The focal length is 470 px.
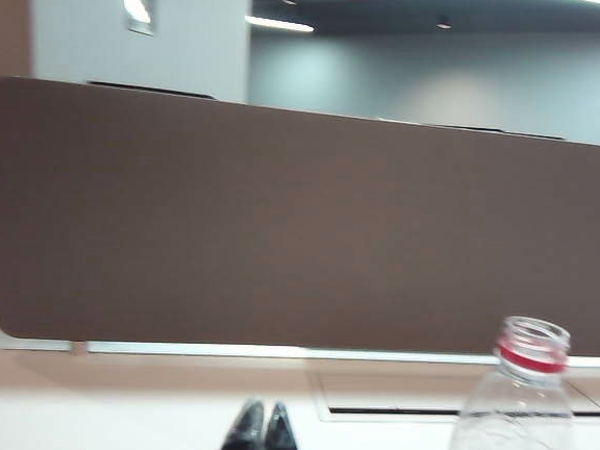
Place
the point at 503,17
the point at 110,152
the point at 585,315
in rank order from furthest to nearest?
the point at 503,17, the point at 585,315, the point at 110,152

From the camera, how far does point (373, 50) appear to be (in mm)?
4136

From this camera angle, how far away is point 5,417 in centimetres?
50.2

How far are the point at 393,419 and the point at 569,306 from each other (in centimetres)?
35.3

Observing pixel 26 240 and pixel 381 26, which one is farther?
pixel 381 26

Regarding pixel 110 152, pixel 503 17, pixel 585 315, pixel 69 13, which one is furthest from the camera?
pixel 503 17

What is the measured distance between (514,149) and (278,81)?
13.135ft

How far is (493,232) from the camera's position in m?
0.666

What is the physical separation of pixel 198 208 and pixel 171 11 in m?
1.966

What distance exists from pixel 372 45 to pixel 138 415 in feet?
13.441

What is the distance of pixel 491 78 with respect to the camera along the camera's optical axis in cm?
383.9

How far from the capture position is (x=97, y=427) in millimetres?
497

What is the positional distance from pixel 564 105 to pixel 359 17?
1.808m

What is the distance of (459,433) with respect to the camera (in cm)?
25.1

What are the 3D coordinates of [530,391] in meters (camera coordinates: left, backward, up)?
(-0.116, -0.235, -0.084)

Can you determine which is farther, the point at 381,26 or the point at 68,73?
the point at 381,26

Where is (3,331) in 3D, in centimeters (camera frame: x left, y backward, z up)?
(39.0, -63.4, -14.1)

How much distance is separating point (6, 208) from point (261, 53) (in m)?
4.095

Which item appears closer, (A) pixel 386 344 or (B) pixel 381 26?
(A) pixel 386 344

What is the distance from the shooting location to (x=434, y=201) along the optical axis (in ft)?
2.116

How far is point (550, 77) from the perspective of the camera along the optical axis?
3653mm

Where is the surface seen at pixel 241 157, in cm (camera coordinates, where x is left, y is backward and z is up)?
(7.5, -60.3, 8.5)

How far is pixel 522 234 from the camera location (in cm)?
67.1
